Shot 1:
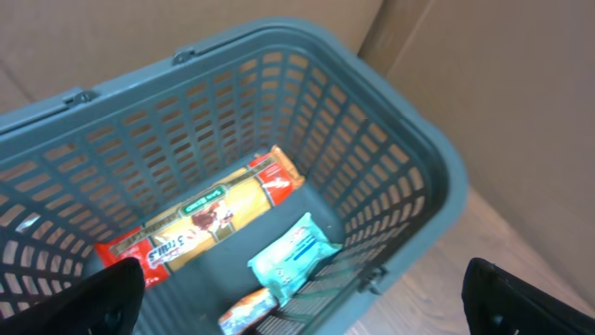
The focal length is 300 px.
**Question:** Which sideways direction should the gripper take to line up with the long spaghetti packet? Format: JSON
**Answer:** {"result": "left"}

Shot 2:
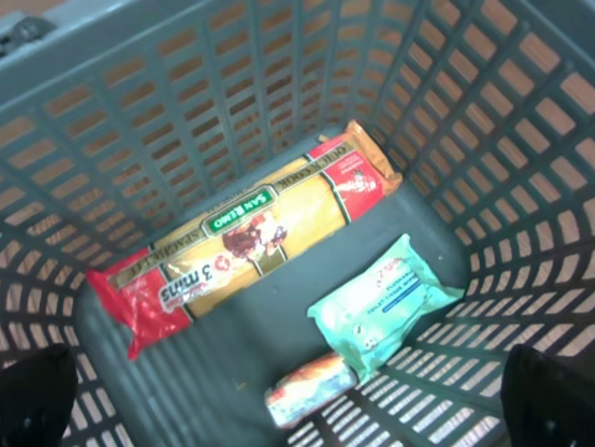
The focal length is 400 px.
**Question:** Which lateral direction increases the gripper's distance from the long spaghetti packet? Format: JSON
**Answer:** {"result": "right"}

